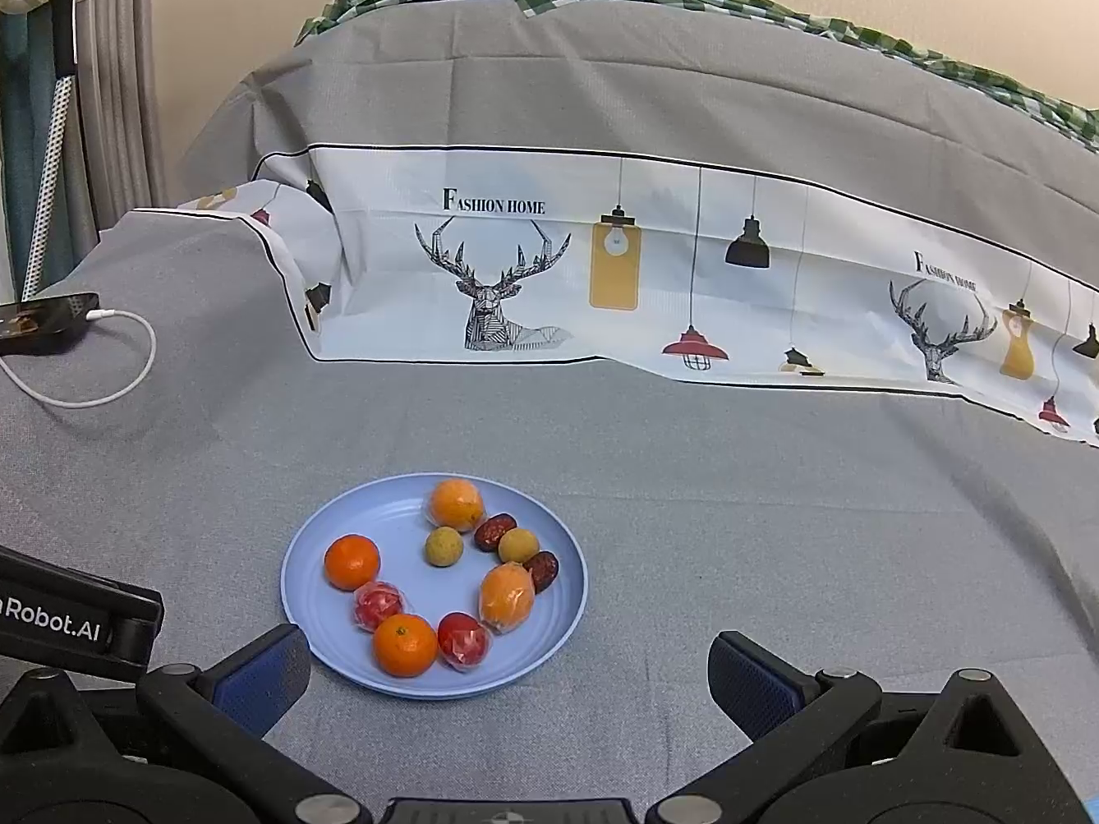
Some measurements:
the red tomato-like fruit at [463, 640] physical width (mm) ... 33
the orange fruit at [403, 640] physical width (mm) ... 38
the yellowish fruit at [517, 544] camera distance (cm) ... 42
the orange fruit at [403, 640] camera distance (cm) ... 34
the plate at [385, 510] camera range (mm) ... 452
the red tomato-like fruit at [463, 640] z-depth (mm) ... 341
